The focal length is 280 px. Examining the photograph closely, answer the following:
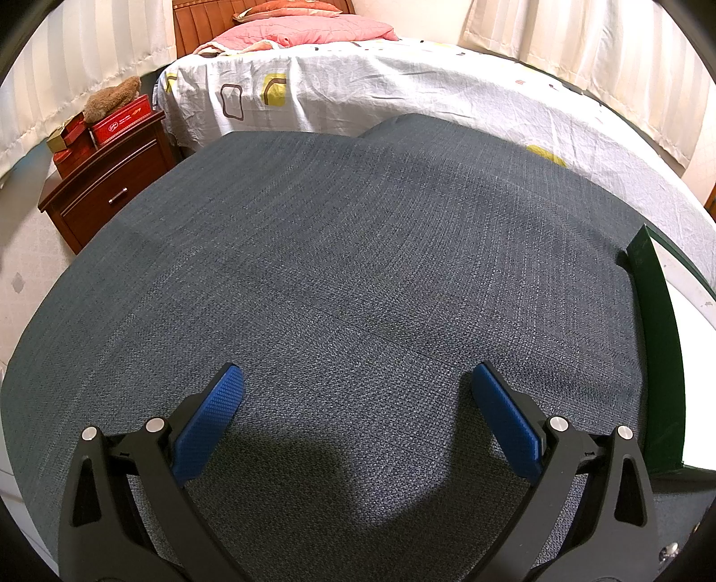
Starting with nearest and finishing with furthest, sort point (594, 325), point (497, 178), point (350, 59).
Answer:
1. point (594, 325)
2. point (497, 178)
3. point (350, 59)

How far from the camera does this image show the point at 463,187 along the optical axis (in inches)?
7.32

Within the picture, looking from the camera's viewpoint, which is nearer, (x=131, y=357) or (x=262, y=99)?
(x=131, y=357)

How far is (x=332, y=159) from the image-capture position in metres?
0.208

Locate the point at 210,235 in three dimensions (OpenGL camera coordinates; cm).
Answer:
(-9.6, 3.5, -15.9)

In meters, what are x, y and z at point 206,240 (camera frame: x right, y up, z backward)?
(-0.098, 0.031, -0.156)

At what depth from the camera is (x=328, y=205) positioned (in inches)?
6.77

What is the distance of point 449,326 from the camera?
12.2cm

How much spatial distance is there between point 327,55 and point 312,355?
1.851ft

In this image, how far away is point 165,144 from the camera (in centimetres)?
61.2

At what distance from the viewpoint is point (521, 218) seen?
0.559 ft

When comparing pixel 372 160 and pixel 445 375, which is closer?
pixel 445 375

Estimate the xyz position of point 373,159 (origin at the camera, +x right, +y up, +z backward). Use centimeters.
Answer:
(1.2, 10.5, -20.6)

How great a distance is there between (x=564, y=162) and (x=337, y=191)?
37.2 cm

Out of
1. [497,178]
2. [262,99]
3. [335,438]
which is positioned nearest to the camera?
[335,438]

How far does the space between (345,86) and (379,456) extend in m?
0.544

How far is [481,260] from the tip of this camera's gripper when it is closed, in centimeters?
8.9

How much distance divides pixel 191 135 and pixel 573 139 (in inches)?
40.32

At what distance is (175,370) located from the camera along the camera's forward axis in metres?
0.106

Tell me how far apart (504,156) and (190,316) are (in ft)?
1.141

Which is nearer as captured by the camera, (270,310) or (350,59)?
(270,310)

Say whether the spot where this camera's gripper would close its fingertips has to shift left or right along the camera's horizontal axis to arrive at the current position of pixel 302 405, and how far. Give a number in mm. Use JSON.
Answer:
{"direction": "left", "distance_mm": 22}

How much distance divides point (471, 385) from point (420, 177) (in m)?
0.152

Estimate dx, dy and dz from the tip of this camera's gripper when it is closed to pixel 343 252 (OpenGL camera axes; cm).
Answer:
(-0.8, 5.5, -1.8)

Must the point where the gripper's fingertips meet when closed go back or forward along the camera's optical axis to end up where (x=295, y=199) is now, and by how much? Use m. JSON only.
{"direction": "forward", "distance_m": 0.046}

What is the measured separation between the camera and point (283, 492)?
0.263 ft

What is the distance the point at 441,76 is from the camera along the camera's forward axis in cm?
33.6
